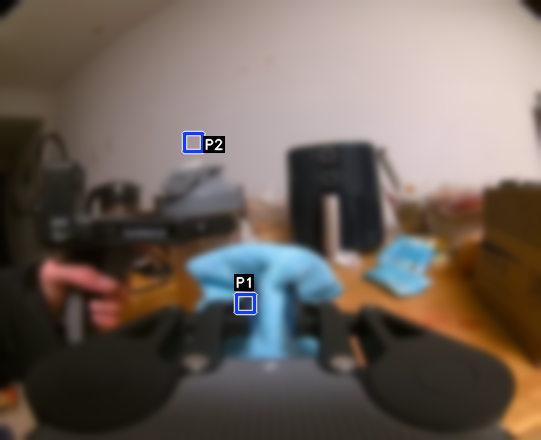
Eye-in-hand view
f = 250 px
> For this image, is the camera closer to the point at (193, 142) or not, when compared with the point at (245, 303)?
No.
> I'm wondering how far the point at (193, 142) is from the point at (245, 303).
Roughly 129.6 cm.
